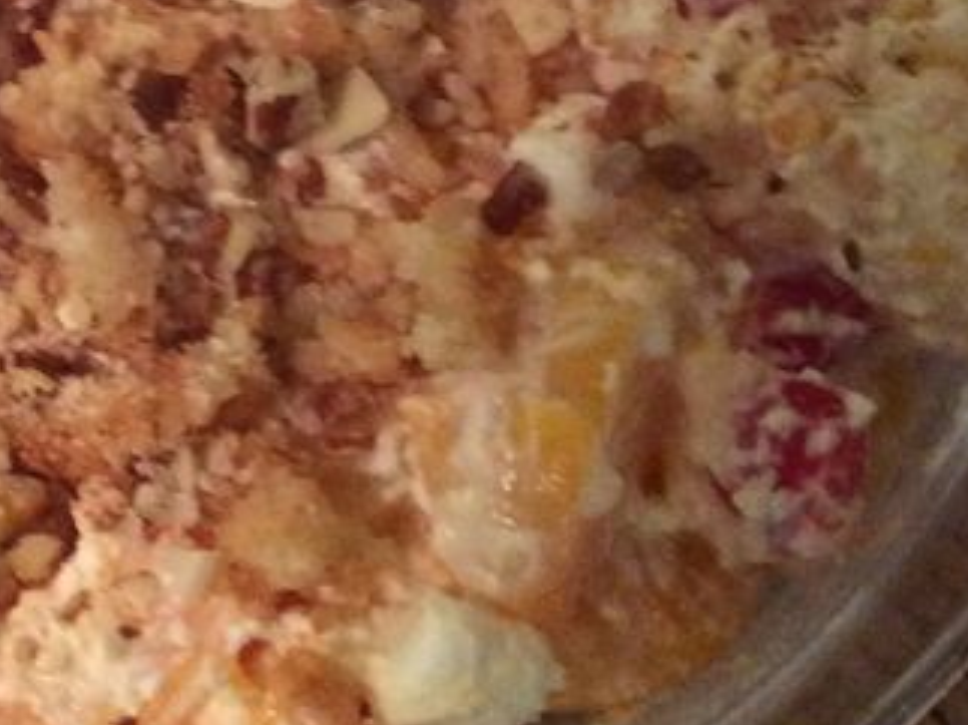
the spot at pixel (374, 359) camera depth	38.2 cm
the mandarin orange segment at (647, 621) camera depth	38.1 cm
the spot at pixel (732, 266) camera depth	38.4 cm
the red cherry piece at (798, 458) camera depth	38.0 cm
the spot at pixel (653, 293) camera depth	37.6 cm
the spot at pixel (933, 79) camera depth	38.3 cm
